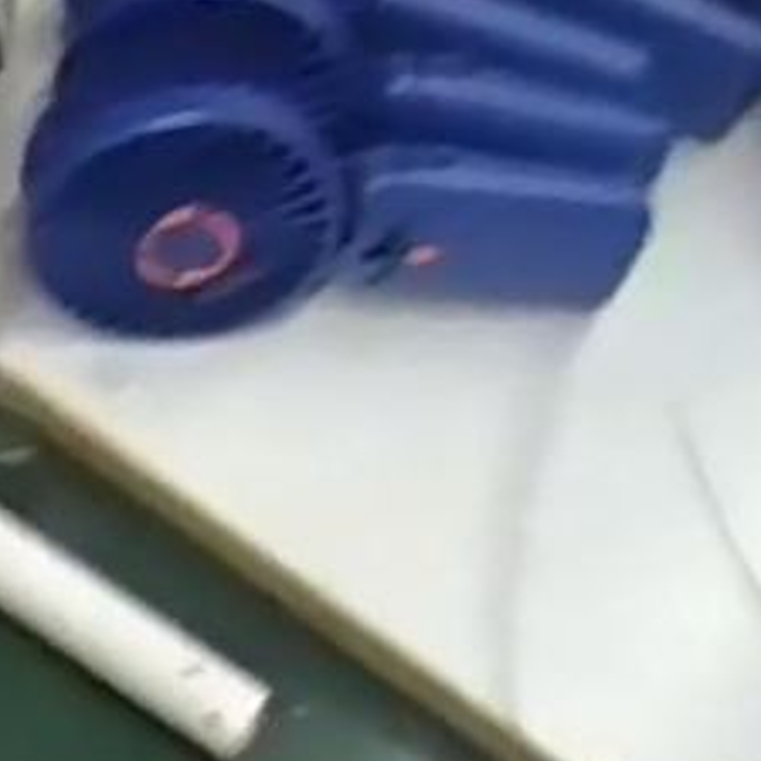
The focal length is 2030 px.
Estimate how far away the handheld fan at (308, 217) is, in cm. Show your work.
Edges: (22, 244), (644, 194)
True size ~ 18.0 cm
Size in the image = sqrt((644 - 22)**2 + (244 - 194)**2) = 624 px
Distance = focal length * true size / size in the image = 2030 * 18.0 / 624 = 58.6 cm
